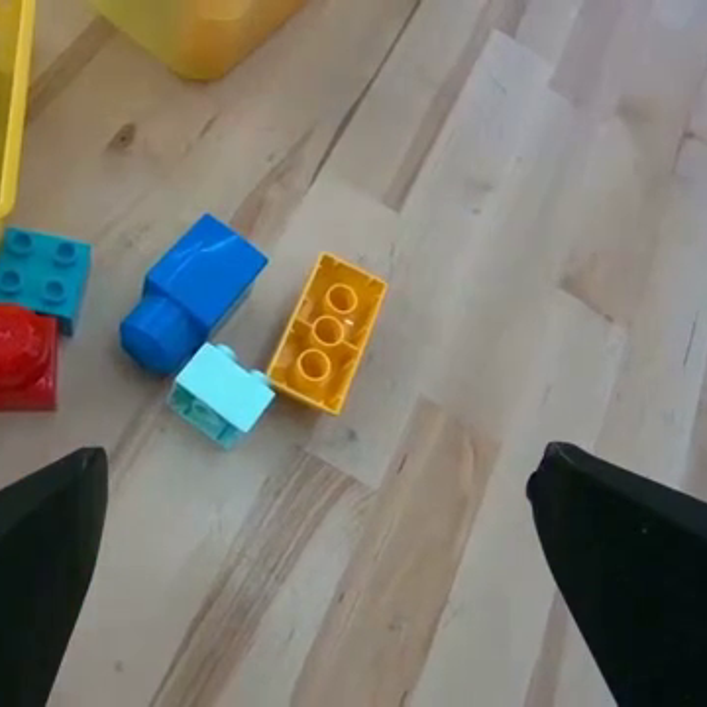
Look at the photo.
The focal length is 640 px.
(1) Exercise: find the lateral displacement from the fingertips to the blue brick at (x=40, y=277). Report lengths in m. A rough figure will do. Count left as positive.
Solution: 0.09
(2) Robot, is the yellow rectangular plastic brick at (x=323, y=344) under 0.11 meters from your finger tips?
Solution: no
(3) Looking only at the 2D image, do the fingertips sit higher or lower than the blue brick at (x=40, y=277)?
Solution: lower
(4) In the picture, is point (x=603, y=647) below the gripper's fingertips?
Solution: yes
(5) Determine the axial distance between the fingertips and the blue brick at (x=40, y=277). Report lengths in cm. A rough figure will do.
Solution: 13
